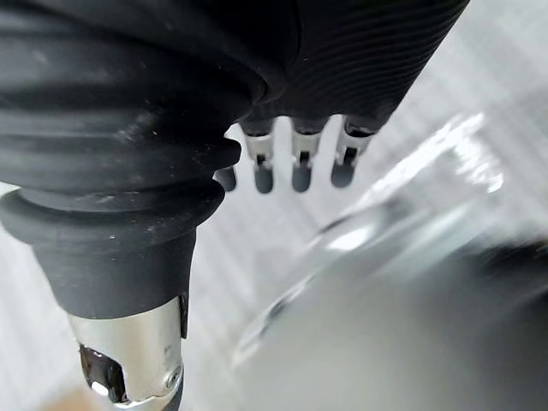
(1) Is the surface at (50, 332) or the surface at (110, 235) the nearer one?
Solution: the surface at (110, 235)
(2) Is the surface at (145, 288) or the surface at (52, 349) the nearer one?
Solution: the surface at (145, 288)
(3) Is the surface at (151, 294) or the surface at (211, 327) the nearer one?
Solution: the surface at (151, 294)
(4) What's the distance to the surface at (100, 29) from the camera position?
Solution: 3.2 cm
